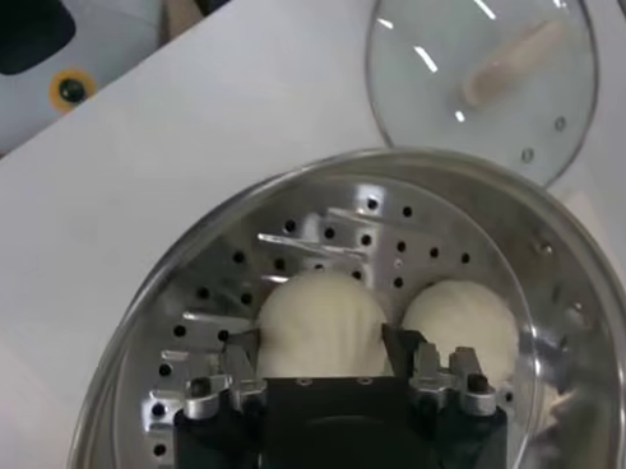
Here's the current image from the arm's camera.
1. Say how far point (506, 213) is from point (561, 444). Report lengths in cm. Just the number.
15.5
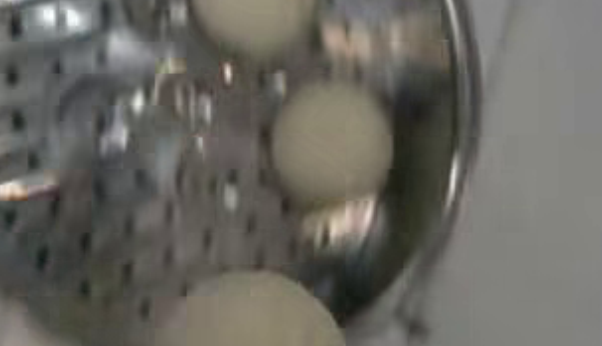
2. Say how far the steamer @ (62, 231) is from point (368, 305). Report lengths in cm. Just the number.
16.7
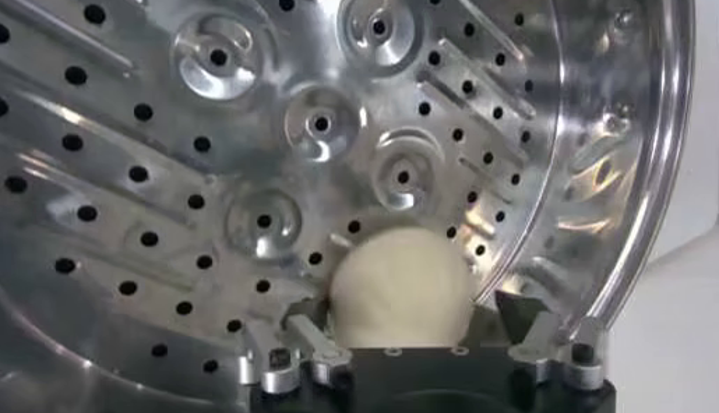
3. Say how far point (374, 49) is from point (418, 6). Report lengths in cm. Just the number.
3.0
